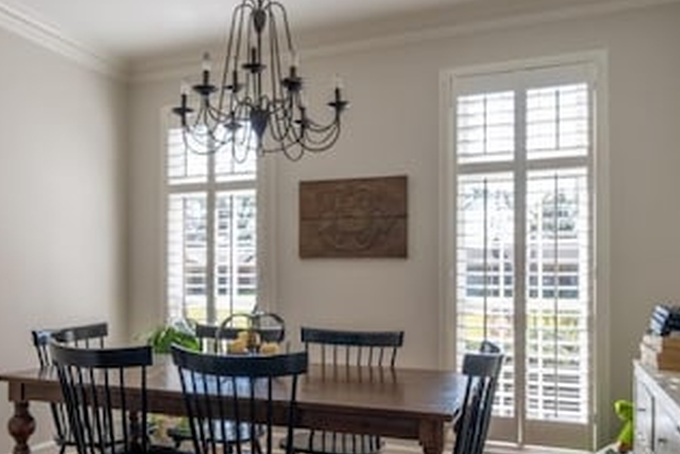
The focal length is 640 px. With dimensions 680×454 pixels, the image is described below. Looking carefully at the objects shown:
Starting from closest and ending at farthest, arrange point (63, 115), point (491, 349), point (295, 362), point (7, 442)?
point (295, 362) → point (491, 349) → point (7, 442) → point (63, 115)

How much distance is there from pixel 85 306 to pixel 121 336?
497mm

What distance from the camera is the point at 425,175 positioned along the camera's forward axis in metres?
4.16

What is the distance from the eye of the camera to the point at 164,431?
386 centimetres

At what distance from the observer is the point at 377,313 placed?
4192mm

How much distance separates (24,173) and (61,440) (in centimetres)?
189

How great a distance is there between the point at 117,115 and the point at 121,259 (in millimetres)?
1094

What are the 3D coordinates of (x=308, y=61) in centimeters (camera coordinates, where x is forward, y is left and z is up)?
(447, 23, 111)

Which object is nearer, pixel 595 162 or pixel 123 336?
pixel 595 162

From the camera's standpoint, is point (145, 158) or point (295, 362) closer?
point (295, 362)

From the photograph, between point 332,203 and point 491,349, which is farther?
point 332,203

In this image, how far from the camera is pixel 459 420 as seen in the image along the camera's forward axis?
2373 mm

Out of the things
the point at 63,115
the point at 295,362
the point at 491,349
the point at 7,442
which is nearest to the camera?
the point at 295,362

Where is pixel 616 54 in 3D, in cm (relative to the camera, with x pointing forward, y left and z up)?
(390, -152, 95)

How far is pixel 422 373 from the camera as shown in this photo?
296 cm

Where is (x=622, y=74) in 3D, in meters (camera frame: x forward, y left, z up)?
(3.89, -1.55, 0.84)

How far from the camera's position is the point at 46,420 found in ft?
13.0

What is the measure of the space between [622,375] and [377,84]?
7.45 ft

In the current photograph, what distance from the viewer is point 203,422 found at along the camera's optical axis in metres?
2.36

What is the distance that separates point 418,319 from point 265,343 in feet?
4.28

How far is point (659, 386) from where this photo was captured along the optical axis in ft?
7.09

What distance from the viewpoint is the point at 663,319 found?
8.66ft

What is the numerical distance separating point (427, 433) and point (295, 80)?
1.42 m
